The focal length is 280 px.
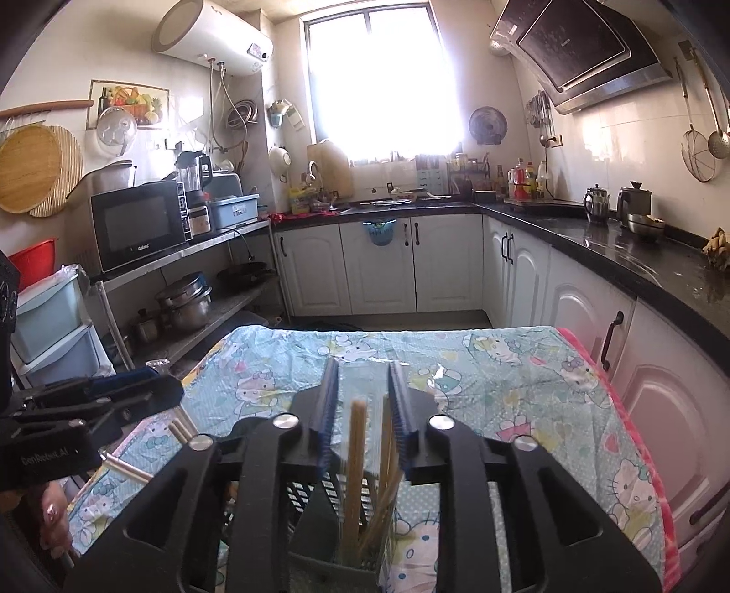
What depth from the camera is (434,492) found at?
24.3 cm

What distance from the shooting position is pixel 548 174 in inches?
55.11

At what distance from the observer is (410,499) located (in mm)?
241

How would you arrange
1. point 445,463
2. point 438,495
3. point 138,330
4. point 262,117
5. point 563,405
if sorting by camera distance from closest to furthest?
point 445,463, point 438,495, point 563,405, point 138,330, point 262,117

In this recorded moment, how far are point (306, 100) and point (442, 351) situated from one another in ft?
7.253

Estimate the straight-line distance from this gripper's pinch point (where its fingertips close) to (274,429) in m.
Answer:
0.064

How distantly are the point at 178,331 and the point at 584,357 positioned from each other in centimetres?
138.8

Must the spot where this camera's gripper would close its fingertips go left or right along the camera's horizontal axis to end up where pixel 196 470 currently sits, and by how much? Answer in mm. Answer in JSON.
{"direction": "left", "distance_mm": 43}

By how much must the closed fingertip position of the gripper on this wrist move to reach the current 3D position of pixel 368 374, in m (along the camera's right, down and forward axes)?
(0.009, 0.089, 0.332)

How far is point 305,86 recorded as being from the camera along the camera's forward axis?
1.746m

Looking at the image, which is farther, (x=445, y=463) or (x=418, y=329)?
(x=418, y=329)

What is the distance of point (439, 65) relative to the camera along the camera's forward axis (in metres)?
1.564

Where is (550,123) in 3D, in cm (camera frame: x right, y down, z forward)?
(118.2, -111.2, 120.8)

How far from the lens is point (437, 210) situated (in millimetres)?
1455

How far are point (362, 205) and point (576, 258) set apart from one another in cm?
152.4

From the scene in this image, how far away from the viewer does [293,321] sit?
180.7cm

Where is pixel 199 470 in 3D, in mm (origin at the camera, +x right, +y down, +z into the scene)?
(-42, 43, 52)

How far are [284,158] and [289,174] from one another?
0.200m

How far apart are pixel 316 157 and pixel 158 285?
1463 mm

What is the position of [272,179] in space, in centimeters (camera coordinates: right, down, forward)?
(-64.4, -85.5, 179.8)

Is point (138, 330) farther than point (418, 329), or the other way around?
point (418, 329)

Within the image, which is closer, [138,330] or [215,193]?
[138,330]

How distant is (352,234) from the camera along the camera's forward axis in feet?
5.226

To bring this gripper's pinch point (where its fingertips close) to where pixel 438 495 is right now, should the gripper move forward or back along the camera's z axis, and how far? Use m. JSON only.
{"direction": "forward", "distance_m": 0.110}

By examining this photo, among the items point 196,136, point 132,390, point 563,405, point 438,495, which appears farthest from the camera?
point 196,136

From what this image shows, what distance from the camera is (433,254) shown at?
1.554m

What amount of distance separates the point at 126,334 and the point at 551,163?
248.3 centimetres
